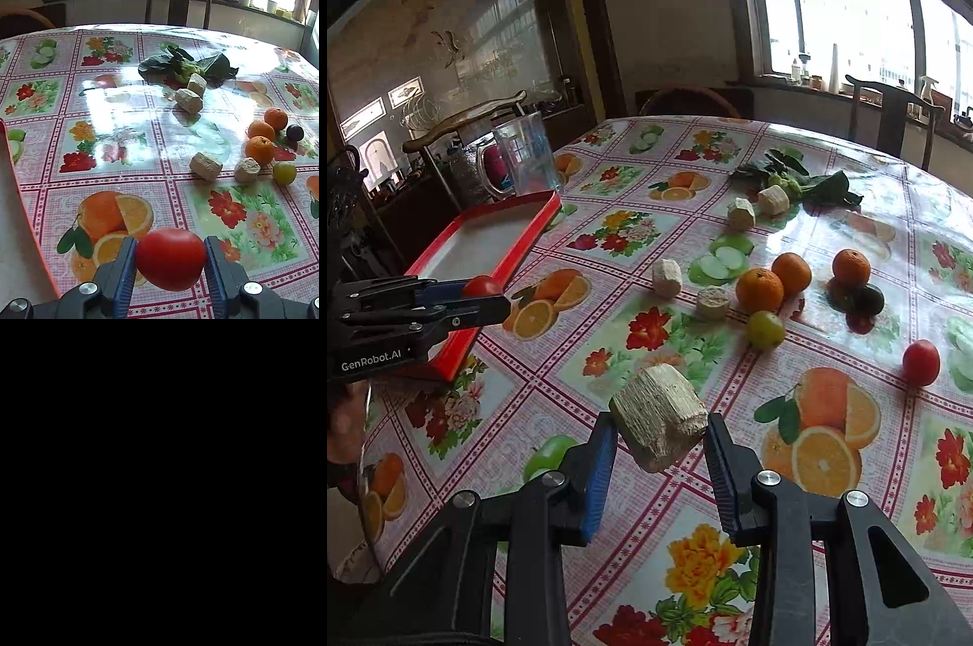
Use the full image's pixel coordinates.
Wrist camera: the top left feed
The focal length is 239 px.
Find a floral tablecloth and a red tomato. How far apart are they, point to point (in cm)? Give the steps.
Floral tablecloth: pixel (244, 215), depth ≈ 21.6 cm
Red tomato: pixel (171, 263), depth ≈ 10.2 cm
Offset across the image ≈ 7.0 cm
Depth offset = 21.6 − 10.2 = 11.4 cm
Distance = √(offset across the image² + depth offset²) = √(7.0² + 11.4²) = 13.4 cm
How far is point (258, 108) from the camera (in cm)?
36.1
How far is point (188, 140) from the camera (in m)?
0.28
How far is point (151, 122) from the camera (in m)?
0.30
